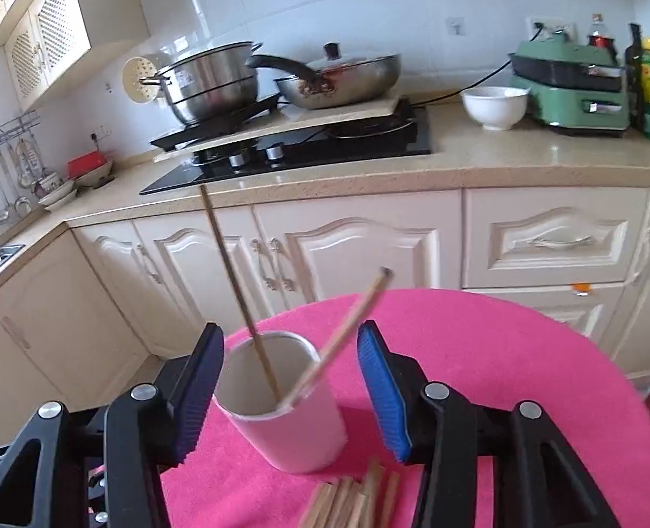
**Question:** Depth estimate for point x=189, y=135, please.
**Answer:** 73.8 centimetres

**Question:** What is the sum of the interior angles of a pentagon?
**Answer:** The interior angles of a pentagon add up to 540 degrees.

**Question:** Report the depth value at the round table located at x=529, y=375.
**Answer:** 26.2 centimetres

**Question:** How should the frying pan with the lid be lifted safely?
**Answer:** It should be held firmly by its long handle and kept level so that the lid does not slide off.

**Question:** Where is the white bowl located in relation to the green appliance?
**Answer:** The white bowl is on the countertop, next to the green appliance and to its left.

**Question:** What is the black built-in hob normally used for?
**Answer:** Cooking and heating food

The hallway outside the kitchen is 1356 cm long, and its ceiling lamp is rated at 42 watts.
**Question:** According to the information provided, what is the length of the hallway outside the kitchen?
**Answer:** 1356 cm

